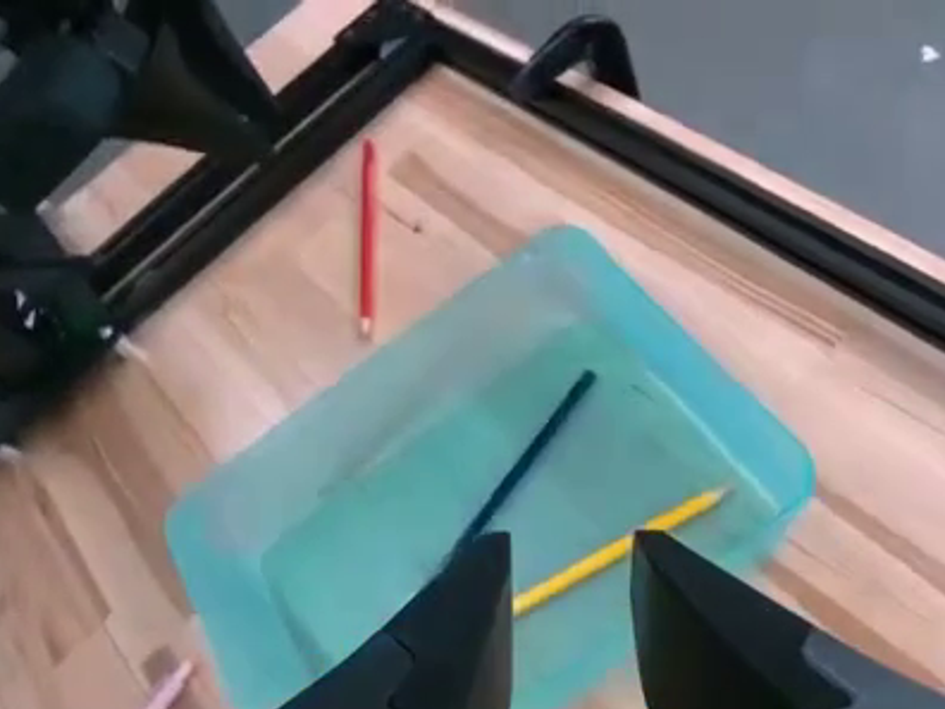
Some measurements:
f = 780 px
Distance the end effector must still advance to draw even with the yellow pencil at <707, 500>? 24.6 cm
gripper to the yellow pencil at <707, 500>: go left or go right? Right
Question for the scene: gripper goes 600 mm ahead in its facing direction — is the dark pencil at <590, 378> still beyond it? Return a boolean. False
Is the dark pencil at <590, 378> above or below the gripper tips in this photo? Above
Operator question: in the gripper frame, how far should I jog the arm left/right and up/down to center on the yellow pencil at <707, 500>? 8.6 cm to the right, then 10.7 cm down
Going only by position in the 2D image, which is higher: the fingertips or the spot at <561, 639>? The fingertips
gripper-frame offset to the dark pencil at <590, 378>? 3.4 cm to the right, then 6.6 cm down, then 31.2 cm forward
